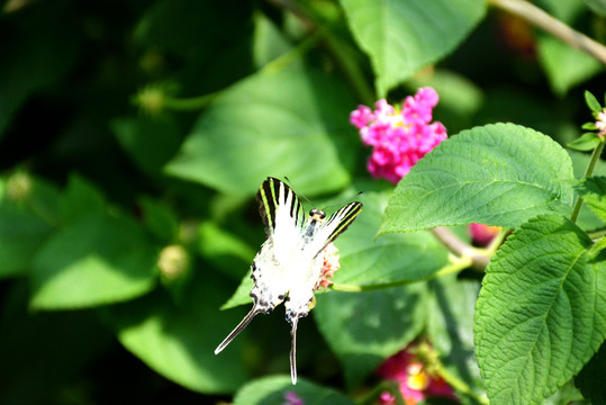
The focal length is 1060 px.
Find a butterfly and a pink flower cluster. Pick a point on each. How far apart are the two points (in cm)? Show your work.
Butterfly: at (289, 258), depth ~ 32.1 cm
Pink flower cluster: at (399, 133), depth ~ 35.6 cm
Difference across the image ~ 5.4 cm
Depth difference = 35.6 - 32.1 = 3.5 cm
Total distance = sqrt(difference across the image**2 + depth difference**2) = sqrt(5.4**2 + 3.5**2) = 6.4 cm
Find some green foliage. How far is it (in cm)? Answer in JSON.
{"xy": [482, 180], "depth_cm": 31.2}
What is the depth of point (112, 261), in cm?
46.9
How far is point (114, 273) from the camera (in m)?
0.463
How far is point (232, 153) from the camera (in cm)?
46.0
